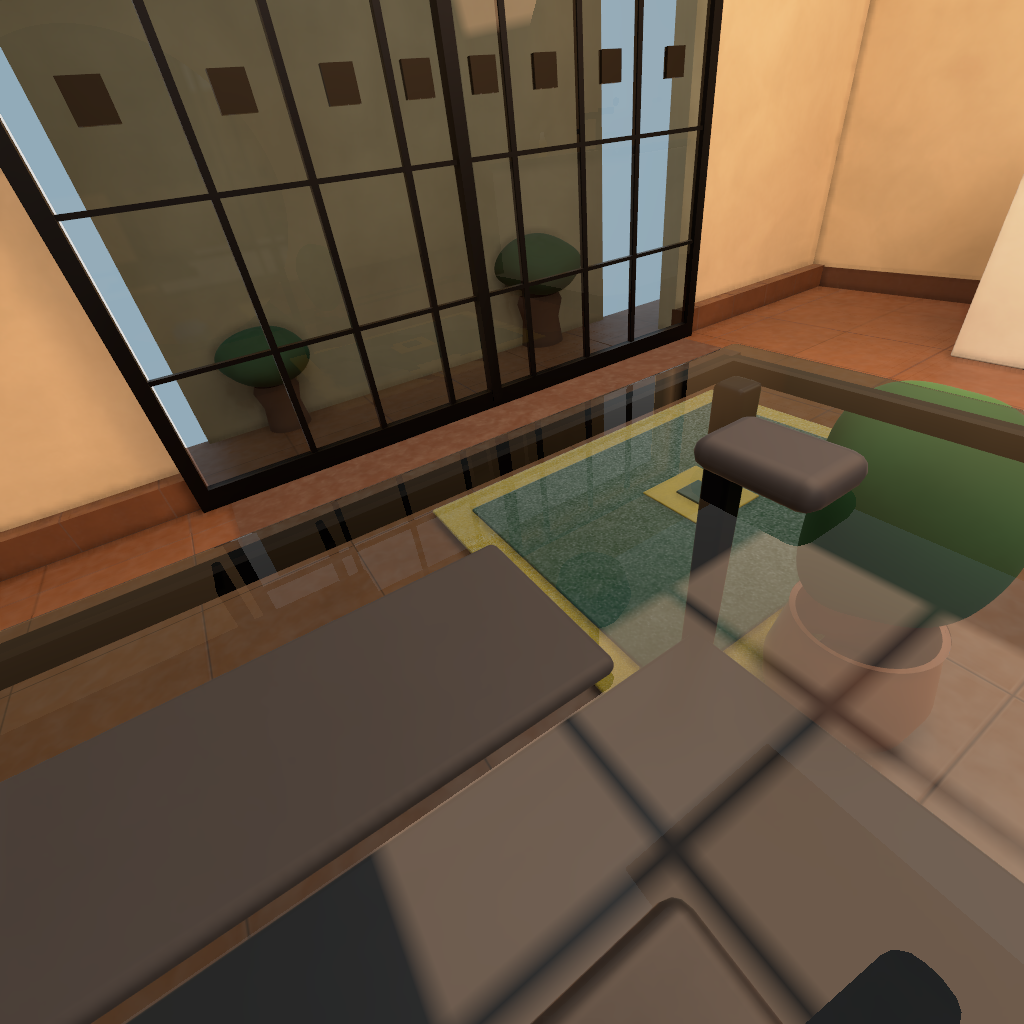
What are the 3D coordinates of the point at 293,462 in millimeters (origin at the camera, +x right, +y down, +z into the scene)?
(-858, -194, 1949)

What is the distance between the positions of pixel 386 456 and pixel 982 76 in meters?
3.359

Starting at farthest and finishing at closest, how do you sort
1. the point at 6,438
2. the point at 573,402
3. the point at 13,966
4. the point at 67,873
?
the point at 573,402 > the point at 6,438 > the point at 67,873 > the point at 13,966

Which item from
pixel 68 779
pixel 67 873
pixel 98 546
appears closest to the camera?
pixel 67 873

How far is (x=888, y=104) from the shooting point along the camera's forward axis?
270.6cm

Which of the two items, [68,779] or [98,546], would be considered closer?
[68,779]

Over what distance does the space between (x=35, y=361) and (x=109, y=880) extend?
76.29 inches

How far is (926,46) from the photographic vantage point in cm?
250.0

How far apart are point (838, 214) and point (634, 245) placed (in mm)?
1738

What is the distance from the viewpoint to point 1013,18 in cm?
223.8

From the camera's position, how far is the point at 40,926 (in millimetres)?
191

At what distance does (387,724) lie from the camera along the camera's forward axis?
0.244m

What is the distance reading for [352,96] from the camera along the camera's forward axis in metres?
1.546

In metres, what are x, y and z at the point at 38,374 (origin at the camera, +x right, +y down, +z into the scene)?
(-1.460, -0.424, 1.530)

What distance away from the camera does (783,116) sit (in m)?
2.642

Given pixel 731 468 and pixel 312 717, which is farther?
pixel 731 468

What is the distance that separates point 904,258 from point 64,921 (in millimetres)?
4028

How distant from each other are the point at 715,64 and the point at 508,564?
9.314 feet

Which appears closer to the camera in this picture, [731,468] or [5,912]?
[5,912]

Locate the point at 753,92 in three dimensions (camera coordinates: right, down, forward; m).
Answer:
(1.203, -2.089, 2.472)

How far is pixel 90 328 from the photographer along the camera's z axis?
5.075 feet

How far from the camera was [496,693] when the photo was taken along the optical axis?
9.89 inches

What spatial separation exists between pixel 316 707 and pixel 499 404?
217.7 centimetres
